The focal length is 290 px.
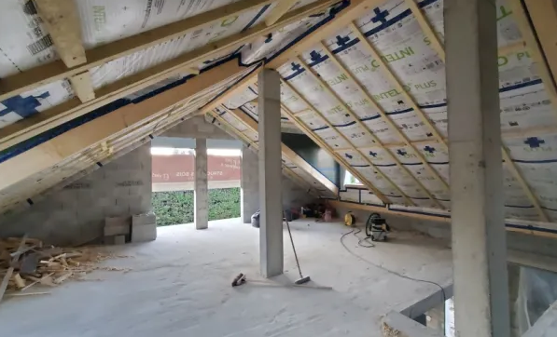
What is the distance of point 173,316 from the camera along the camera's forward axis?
9.24ft

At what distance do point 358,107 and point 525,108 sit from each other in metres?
1.63

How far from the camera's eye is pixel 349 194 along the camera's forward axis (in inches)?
286

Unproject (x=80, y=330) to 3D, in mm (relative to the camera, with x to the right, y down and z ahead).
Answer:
(-1777, 1460, 2584)

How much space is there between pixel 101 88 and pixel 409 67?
260cm

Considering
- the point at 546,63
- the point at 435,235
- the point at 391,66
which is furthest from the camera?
the point at 435,235

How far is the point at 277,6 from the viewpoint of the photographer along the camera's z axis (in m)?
1.74

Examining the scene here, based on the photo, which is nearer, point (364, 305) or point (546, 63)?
point (546, 63)

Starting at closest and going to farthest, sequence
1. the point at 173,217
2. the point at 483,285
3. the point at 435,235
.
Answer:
the point at 483,285 → the point at 435,235 → the point at 173,217

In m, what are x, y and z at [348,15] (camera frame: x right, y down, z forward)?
(0.60, -1.32, 2.47)

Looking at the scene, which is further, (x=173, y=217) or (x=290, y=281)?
(x=173, y=217)

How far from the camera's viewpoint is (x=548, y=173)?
322cm

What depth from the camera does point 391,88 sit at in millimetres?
3155

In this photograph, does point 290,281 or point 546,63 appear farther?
point 290,281

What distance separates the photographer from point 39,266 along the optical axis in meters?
4.04

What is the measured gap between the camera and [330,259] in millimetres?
4586

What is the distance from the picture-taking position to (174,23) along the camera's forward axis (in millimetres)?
1120

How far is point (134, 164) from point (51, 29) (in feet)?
19.3

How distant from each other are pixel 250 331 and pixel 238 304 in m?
0.52

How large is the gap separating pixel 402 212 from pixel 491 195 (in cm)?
472

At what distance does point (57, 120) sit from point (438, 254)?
206 inches

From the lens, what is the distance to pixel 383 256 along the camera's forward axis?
4.72 m

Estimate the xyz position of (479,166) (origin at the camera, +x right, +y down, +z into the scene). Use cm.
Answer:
(112, -1, 163)
